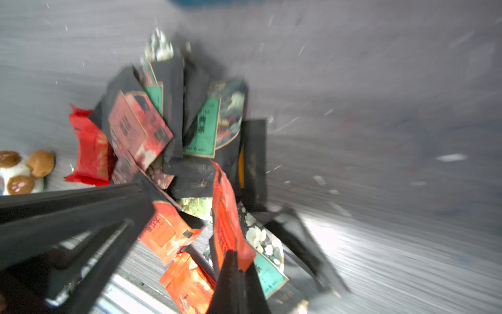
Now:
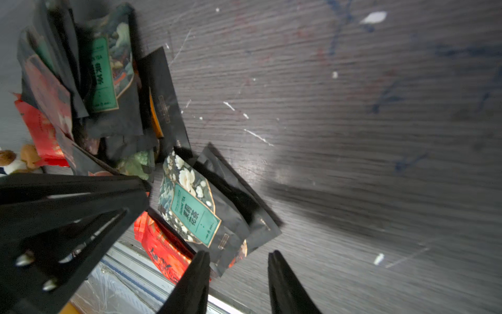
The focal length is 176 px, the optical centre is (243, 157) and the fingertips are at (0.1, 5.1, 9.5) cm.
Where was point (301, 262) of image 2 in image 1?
out of view
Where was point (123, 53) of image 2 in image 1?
[231, 115]
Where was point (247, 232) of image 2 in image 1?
[315, 292]
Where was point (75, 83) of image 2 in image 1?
[182, 129]
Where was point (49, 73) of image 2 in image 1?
[154, 113]
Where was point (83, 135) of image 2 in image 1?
[153, 167]
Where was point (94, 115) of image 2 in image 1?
[183, 156]
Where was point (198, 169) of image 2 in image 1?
[272, 228]
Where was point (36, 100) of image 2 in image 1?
[108, 123]
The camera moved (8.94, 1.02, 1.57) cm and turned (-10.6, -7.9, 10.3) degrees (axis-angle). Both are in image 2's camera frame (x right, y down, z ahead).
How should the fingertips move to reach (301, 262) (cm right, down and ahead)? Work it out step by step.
Same point in image 1: out of view, so can't triangulate
Depth ≈ 12.6 cm
Right of the camera ≈ 4.1 cm
Down from the camera ≈ 7.0 cm
Offset = (right, down, depth) - fingertips = (4.1, 7.0, 12.6) - (0.1, 5.1, 9.5) = (4.0, 1.9, 3.1) cm
Between the fingers? no
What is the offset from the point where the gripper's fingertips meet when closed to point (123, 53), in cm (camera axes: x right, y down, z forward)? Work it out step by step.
Same point in image 1: (231, 115)
Lens distortion: small
Without the rotation = (231, 115) rotated by (10.6, 7.9, -10.3) degrees = (244, 80)
Parallax in x = 244 - 123 = 121 px
Pixels from centre = 244 - 243 = 1 px
Depth = (focal length * move right - pixels from centre * move ahead) / parallax = (176 * 8.94 - 1 * 1.57) / 121 = (1573.44 - 1.57) / 121 = 1571.87 / 121 = 13.0 cm
Right of the camera ≈ -8.9 cm
Down from the camera ≈ -7.2 cm
Offset = (right, down, depth) - fingertips = (-8.9, -7.2, 13.0) - (0.1, 5.1, 9.5) = (-9.0, -12.3, 3.5) cm
Between the fingers? no
